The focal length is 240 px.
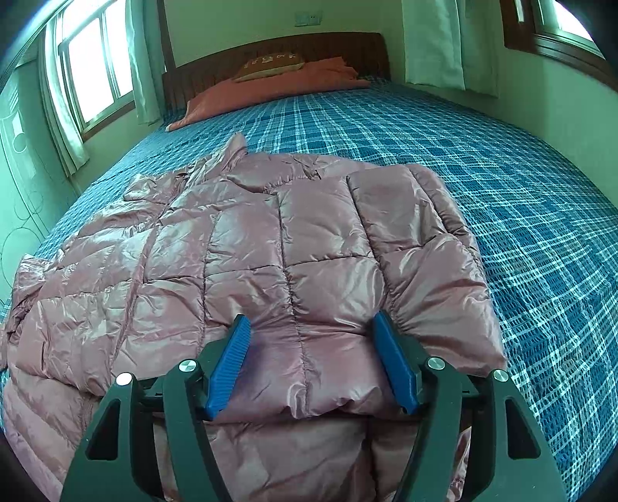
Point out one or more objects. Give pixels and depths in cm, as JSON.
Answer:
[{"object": "jacket", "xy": [270, 251], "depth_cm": 15.0}]

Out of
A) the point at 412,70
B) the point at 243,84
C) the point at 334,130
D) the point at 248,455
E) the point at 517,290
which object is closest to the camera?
the point at 248,455

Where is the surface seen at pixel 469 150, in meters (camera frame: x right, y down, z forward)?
(0.246, -0.176, 0.293)

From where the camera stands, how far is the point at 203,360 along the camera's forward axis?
0.078 metres

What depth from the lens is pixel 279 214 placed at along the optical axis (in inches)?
7.00

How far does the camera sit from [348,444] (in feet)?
0.278

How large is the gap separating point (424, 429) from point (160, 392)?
84mm

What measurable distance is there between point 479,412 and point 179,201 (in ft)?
0.942

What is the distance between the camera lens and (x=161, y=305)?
128mm

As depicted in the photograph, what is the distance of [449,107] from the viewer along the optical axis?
555 mm

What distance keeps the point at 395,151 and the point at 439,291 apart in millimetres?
244

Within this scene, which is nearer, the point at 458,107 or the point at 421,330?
the point at 421,330

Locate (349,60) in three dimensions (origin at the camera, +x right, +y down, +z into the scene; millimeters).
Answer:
(214, -1228, 1078)

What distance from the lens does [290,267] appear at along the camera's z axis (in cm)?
13.8

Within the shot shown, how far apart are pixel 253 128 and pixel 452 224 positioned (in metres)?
0.490

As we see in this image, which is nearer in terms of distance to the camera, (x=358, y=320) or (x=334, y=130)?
(x=358, y=320)

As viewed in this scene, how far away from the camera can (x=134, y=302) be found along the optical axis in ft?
0.433

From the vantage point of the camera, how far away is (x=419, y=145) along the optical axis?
0.304 meters
